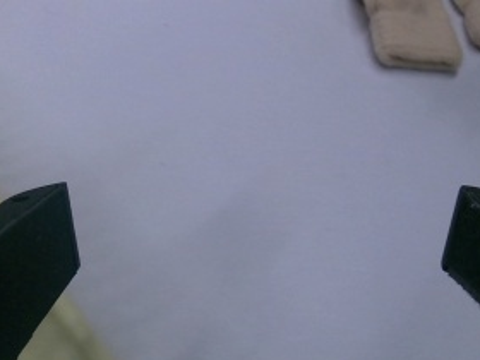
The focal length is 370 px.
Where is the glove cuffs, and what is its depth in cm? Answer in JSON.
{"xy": [415, 33], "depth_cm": 31.1}
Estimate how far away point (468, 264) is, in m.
0.071
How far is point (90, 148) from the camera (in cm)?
24.8
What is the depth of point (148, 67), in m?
0.292
